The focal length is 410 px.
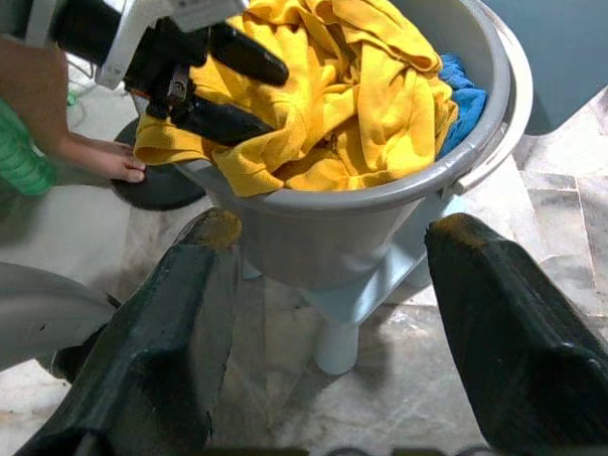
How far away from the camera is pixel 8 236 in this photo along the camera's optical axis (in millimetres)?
937

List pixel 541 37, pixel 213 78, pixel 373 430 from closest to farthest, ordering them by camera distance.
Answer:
pixel 213 78 → pixel 541 37 → pixel 373 430

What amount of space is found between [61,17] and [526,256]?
0.23m

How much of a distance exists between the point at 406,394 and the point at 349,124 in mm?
620

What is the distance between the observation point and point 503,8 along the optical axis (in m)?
0.41

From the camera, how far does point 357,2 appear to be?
32.2 cm

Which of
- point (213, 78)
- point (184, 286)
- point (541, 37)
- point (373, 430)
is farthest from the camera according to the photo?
point (373, 430)

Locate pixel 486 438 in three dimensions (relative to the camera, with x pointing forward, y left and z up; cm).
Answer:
(7.4, -3.3, -3.8)

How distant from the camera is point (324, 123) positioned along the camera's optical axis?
1.041 ft

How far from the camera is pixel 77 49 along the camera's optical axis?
0.21 meters

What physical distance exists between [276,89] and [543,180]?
896mm

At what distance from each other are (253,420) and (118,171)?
62.5 cm

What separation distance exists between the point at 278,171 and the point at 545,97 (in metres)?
0.32

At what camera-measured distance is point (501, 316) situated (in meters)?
0.07

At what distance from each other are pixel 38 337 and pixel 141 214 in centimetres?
60.4

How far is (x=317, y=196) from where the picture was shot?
10.43 inches

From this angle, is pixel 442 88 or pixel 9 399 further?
pixel 9 399

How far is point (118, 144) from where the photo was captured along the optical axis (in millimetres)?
989

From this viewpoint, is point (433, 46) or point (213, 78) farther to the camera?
point (433, 46)

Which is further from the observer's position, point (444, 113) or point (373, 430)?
point (373, 430)

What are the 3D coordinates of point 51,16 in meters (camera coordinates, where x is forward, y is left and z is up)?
(0.197, 0.122, 0.102)

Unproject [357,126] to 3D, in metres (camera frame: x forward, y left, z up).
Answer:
(0.327, -0.043, 0.081)

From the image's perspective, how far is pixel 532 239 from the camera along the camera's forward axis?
0.92m
